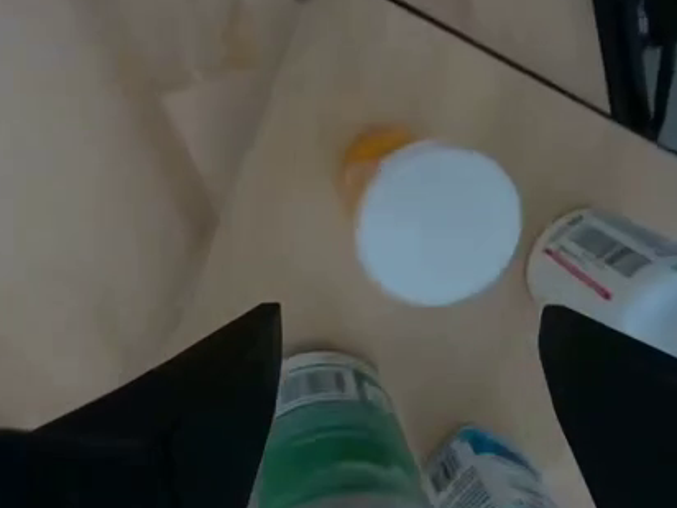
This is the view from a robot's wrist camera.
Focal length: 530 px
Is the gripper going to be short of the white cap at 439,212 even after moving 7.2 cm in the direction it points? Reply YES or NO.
NO
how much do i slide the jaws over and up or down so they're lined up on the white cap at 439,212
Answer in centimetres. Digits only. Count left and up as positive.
(-0.8, 1.4)
